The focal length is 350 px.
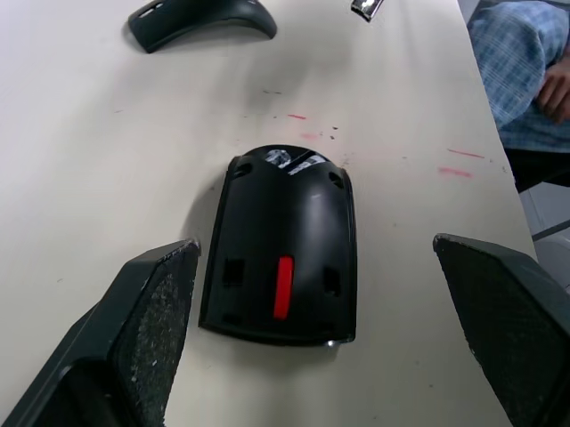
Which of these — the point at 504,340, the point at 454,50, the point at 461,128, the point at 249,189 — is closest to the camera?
the point at 504,340

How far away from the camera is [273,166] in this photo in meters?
0.156

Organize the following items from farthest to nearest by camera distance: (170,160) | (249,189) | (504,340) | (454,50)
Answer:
(454,50) → (170,160) → (249,189) → (504,340)

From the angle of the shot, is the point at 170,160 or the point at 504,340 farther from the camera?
the point at 170,160

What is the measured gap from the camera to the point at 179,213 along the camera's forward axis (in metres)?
0.166

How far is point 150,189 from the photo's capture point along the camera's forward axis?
0.564ft

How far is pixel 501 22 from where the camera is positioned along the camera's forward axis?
0.622 meters

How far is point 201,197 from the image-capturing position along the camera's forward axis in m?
0.173

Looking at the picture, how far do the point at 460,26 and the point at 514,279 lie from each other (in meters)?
0.341

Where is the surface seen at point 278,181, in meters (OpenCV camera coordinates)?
(-0.003, -0.013, 0.149)

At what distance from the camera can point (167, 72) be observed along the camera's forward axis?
236mm

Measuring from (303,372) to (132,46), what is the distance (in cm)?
24.6

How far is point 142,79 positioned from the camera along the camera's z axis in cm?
22.8

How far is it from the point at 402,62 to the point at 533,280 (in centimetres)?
25.1

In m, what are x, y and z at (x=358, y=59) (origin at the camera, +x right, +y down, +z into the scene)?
(0.057, -0.120, 0.273)

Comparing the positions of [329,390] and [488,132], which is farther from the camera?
[488,132]

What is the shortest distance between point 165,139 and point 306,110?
90mm

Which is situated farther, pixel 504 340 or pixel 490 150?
pixel 490 150

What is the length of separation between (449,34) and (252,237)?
0.297 meters

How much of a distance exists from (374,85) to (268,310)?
0.194m

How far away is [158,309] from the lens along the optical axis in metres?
0.070

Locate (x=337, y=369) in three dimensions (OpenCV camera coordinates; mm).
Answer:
(19, 58, 128)

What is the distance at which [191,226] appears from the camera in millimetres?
162
